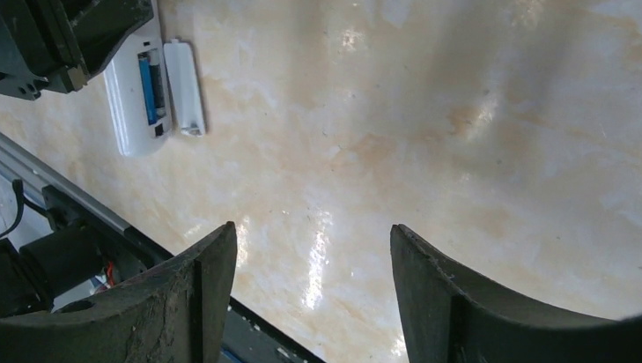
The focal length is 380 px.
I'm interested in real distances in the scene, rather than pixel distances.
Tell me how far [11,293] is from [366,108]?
359mm

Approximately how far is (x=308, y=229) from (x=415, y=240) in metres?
0.125

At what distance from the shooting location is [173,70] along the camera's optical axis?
248 millimetres

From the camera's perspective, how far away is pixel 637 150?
132 mm

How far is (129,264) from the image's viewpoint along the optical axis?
1.287ft

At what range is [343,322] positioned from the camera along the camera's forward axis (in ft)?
0.840

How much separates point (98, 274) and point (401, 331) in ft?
1.145

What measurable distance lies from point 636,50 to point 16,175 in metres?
0.641

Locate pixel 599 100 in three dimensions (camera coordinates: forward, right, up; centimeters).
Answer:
(13.2, 9.8, 2.9)

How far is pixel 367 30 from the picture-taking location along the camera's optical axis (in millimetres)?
169

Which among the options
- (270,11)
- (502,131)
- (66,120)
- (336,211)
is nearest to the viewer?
(502,131)

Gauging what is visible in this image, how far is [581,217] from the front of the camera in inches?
5.90

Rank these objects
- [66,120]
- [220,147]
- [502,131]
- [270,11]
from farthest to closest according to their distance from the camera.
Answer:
1. [66,120]
2. [220,147]
3. [270,11]
4. [502,131]

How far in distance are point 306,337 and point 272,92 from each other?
184 millimetres

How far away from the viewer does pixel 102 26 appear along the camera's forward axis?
179mm

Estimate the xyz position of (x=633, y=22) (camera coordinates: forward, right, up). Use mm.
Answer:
(120, 100, 51)

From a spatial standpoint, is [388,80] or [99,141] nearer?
[388,80]

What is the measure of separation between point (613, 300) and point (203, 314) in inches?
6.37

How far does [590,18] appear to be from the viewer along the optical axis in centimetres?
12.5

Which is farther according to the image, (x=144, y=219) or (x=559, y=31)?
(x=144, y=219)

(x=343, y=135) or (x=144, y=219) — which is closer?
(x=343, y=135)

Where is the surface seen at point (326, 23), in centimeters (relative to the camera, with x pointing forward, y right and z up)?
(17.9, 0.3, 7.5)

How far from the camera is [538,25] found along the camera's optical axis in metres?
0.134
